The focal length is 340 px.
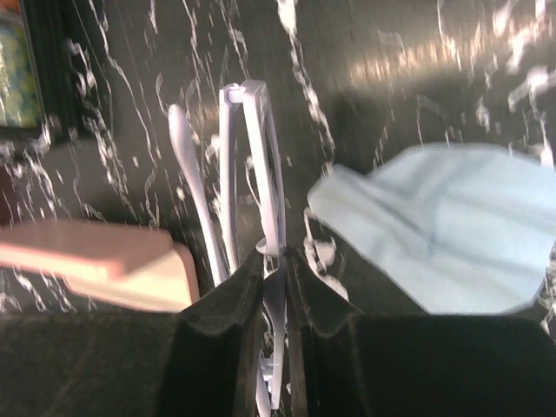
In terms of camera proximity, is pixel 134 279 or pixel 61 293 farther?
pixel 61 293

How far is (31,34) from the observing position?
0.24m

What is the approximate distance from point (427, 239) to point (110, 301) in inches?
12.52

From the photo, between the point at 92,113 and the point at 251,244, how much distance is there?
17.5 centimetres

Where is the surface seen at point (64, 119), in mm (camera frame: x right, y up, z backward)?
(-174, 75, -275)

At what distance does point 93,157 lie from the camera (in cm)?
30.1

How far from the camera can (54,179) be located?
33.1cm

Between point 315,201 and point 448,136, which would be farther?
point 315,201

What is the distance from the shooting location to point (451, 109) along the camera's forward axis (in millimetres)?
183

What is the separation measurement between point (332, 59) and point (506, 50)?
0.288 feet

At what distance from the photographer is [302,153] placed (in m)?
0.22

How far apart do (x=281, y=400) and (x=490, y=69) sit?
29.5 centimetres

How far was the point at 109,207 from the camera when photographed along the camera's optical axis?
313mm

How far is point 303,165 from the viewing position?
226mm

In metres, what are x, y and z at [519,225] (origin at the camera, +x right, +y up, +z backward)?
(0.132, -0.007, -0.185)

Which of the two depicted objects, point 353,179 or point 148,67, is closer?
point 353,179

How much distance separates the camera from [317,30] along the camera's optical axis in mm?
196

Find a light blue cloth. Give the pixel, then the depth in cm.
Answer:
(434,225), 20.4 cm
